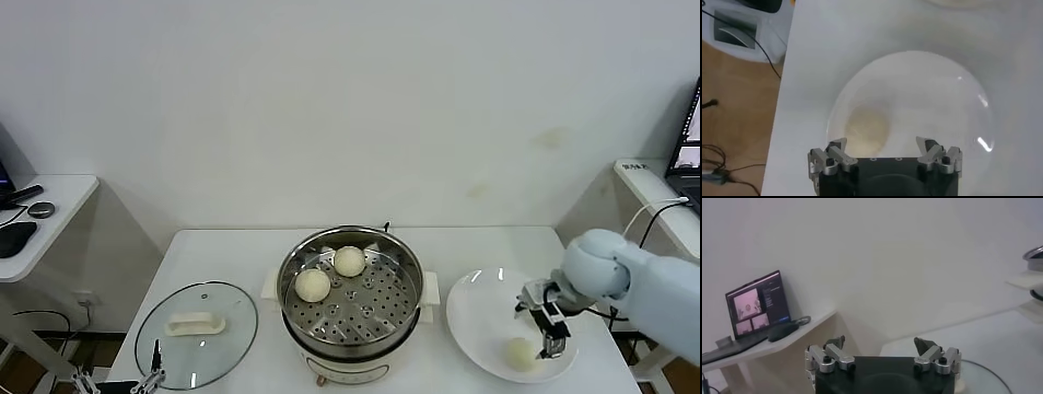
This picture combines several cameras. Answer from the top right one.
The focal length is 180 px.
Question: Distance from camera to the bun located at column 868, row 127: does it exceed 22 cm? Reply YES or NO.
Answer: YES

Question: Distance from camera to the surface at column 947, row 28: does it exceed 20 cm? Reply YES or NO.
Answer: YES

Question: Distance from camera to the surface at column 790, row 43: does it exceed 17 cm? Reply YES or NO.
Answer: YES

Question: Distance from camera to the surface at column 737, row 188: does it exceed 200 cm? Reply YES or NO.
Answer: NO

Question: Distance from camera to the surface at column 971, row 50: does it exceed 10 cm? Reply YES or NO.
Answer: YES

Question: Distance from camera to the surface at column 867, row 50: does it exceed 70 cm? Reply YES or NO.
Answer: NO

